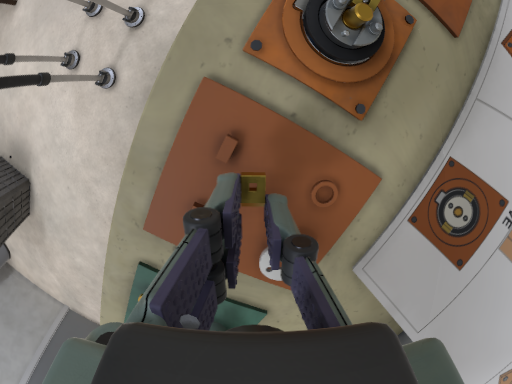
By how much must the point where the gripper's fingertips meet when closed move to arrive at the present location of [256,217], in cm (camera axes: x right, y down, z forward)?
(0.2, 0.4, 6.1)

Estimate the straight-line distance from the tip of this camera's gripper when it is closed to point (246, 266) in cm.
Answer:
9.8

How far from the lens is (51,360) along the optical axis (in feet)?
3.425

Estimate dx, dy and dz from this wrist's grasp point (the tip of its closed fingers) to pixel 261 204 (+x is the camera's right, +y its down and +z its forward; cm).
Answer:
(0.5, -0.9, 1.2)

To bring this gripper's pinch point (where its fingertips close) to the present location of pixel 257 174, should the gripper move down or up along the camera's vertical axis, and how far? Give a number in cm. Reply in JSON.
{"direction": "up", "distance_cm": 2.6}

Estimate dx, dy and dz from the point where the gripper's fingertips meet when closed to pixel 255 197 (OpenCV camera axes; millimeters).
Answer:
(1, -13, 9)

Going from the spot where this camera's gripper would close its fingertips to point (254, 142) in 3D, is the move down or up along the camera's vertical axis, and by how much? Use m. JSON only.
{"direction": "up", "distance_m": 0.051}

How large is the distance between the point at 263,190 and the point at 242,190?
0.012 m

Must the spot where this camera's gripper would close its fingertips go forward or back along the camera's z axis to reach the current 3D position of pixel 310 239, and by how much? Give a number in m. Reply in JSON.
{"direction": "back", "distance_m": 0.033}

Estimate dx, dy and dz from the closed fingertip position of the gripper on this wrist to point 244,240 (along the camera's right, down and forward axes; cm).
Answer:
(-0.8, 2.5, 7.1)

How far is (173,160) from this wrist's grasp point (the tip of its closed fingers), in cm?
8.3

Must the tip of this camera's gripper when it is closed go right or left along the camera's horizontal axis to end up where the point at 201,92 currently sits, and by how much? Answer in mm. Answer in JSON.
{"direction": "left", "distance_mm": 36}

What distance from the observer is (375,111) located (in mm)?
164

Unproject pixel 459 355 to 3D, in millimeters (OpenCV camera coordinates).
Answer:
(172, 138, 116)

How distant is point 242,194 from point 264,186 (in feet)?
0.045

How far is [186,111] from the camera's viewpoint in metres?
0.164

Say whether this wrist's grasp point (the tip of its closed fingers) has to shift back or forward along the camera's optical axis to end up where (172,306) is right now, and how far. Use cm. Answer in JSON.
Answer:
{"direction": "back", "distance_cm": 7.6}

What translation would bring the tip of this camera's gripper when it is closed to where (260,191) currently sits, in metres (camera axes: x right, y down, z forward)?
(0.004, -0.017, 0.007)

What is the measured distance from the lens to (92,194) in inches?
42.62

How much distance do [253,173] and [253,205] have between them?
0.020 m
